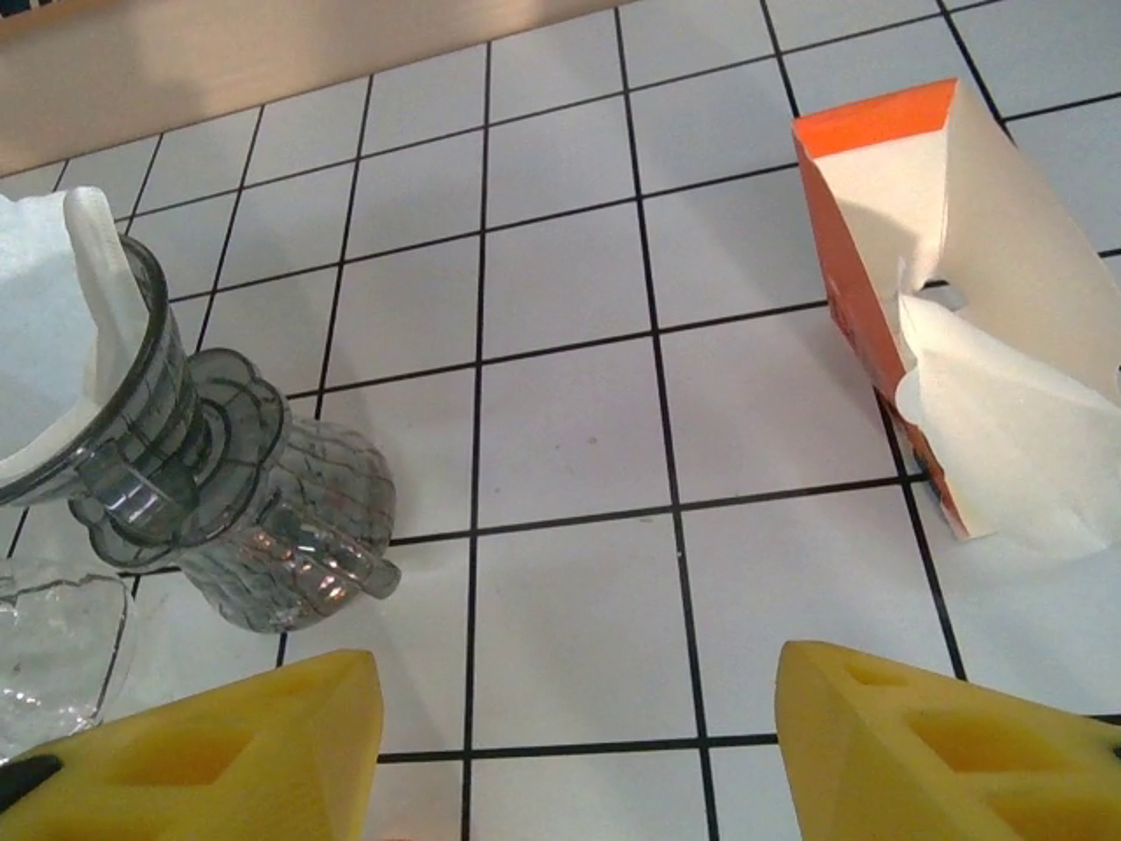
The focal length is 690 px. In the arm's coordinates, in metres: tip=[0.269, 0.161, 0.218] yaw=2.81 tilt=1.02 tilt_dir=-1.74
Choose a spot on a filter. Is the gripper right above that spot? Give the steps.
Filter: at (44, 333)
Where the gripper would land: (716, 780)
Error right in the picture ~ -0.209 m
Error up in the picture ~ 0.142 m
Picture right, in the arm's axes = (cos(yaw), sin(yaw)) = (cos(2.81), sin(2.81)) = (-0.946, 0.326)
Picture up, in the arm's axes = (-sin(yaw), cos(yaw)) = (-0.326, -0.946)
Move = error right * picture right + error up * picture up = -0.209 * (-0.946, 0.326) + 0.142 * (-0.326, -0.946) = (0.151, -0.202) m
Target = tip + move = (0.269, 0.161) + (0.151, -0.202) = (0.420, -0.041) m
Length of the move = sqrt(0.151**2 + (-0.202)**2) = 0.252 m
Lined up (within 0.02 m)? 0.252 >= 0.02, so no
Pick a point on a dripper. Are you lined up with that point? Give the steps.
Dripper: at (246, 508)
Where the gripper would land: (716, 780)
Error right in the picture ~ -0.155 m
Error up in the picture ~ 0.091 m
Picture right, in the arm's axes = (cos(yaw), sin(yaw)) = (cos(2.81), sin(2.81)) = (-0.946, 0.326)
Picture up, in the arm's axes = (-sin(yaw), cos(yaw)) = (-0.326, -0.946)
Move = error right * picture right + error up * picture up = -0.155 * (-0.946, 0.326) + 0.091 * (-0.326, -0.946) = (0.117, -0.137) m
Target = tip + move = (0.269, 0.161) + (0.117, -0.137) = (0.386, 0.024) m
Length of the move = sqrt(0.117**2 + (-0.137)**2) = 0.180 m
Lined up (within 0.02 m)? 0.180 >= 0.02, so no
